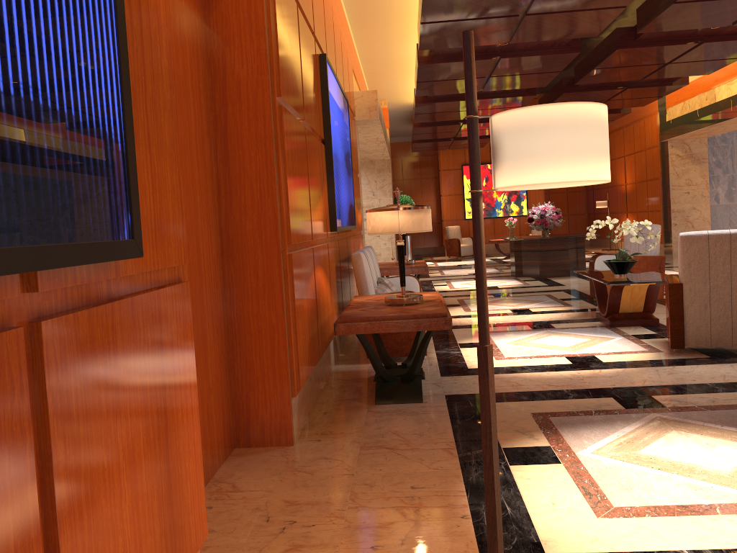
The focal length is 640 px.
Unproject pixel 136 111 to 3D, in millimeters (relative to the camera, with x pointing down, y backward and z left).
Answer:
(-336, -1541, 561)

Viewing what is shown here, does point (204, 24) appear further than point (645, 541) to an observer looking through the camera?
Yes

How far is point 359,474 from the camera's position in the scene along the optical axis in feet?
9.84

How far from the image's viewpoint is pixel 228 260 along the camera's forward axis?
3434 mm

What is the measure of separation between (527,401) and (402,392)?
80 cm

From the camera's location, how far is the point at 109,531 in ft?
4.22

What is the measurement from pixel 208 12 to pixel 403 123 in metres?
16.4

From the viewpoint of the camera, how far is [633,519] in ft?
7.89

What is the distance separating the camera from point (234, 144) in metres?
3.40

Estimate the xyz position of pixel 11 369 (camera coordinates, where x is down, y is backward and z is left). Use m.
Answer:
(0.19, -1.01, 0.56)

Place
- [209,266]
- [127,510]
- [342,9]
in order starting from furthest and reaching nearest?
[342,9], [209,266], [127,510]

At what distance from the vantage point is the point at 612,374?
4534mm

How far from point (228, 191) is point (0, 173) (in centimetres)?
251

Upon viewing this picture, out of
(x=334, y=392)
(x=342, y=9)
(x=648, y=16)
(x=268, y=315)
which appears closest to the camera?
(x=268, y=315)

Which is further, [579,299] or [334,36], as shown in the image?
[579,299]

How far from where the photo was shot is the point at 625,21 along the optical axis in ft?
33.6

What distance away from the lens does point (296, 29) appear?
4.09m

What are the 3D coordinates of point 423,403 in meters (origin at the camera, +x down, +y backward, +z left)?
(0.98, -4.11, -0.35)

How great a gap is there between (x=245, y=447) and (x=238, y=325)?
2.19 ft

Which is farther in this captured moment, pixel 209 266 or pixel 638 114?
pixel 638 114

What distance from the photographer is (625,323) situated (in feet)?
20.8

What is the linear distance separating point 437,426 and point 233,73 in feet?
7.38

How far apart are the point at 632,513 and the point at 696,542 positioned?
27 centimetres
